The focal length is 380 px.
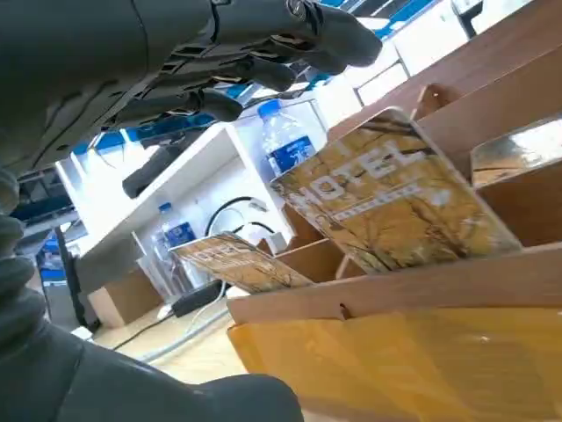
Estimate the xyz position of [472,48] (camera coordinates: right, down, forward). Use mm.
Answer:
(112, -94, 215)

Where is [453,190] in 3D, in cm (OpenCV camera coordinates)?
(4.4, -0.5, 9.4)

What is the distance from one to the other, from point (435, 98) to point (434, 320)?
16.5 centimetres

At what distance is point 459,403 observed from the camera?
0.125 meters

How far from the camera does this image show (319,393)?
186mm

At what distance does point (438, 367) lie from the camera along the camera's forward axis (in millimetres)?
126

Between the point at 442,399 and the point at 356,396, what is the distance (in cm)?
4.5

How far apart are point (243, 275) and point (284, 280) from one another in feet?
0.077

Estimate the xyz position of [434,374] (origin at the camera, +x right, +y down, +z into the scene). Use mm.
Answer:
(53, 57, 129)

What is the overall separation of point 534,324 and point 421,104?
16.1 centimetres

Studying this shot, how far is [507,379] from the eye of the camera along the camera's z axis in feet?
0.356

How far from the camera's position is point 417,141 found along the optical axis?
3.50 inches

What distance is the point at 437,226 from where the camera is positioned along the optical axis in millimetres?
106

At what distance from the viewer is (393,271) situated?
13.0 cm

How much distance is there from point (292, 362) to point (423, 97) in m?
0.174

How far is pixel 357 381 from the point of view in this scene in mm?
161

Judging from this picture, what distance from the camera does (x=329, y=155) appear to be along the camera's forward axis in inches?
4.12

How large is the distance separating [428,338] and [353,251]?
3.9 centimetres
